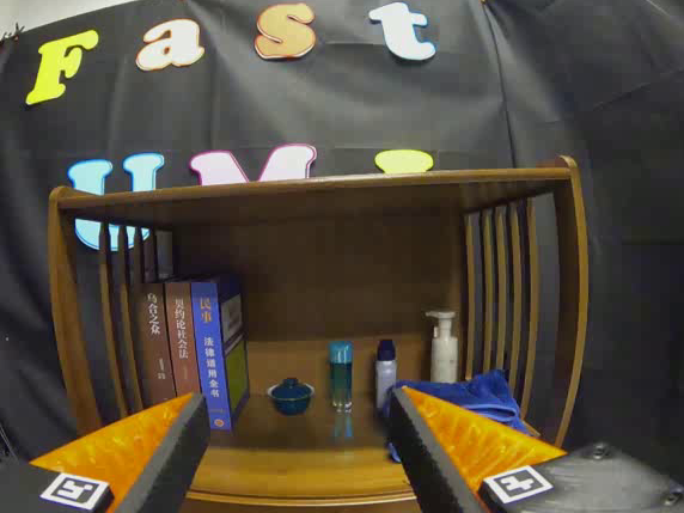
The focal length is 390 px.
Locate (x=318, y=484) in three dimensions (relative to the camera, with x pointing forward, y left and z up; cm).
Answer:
(38.1, 1.7, -30.5)

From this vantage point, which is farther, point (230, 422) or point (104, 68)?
point (104, 68)

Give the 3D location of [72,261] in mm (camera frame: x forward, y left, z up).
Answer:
(357, 293, -11)

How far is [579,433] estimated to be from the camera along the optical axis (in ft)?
2.684

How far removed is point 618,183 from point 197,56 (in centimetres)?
127.2

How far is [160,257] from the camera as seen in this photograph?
622mm

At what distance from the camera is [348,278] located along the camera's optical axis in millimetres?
685

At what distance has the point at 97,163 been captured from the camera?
0.962m

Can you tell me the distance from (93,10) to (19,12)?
20.96 inches

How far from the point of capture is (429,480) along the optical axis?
9.1 centimetres

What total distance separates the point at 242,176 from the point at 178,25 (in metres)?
0.703

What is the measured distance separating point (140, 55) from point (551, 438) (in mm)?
1482

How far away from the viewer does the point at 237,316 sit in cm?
62.0

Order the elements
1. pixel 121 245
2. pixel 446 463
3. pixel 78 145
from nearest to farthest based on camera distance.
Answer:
pixel 446 463 < pixel 121 245 < pixel 78 145

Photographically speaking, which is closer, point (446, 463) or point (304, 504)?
point (446, 463)

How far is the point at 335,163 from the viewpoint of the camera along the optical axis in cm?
101.7

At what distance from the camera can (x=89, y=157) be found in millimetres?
960

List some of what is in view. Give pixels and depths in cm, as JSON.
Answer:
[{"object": "white pump bottle", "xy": [441, 346], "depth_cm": 60.4}, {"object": "blue cloth", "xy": [478, 396], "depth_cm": 47.0}, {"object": "desk", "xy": [299, 468], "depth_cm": 42.0}, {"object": "slim teal bottle", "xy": [340, 374], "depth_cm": 59.2}, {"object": "wooden cabinet", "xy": [574, 288], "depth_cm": 35.5}, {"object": "small blue lidded cup", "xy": [291, 395], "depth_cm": 57.3}]
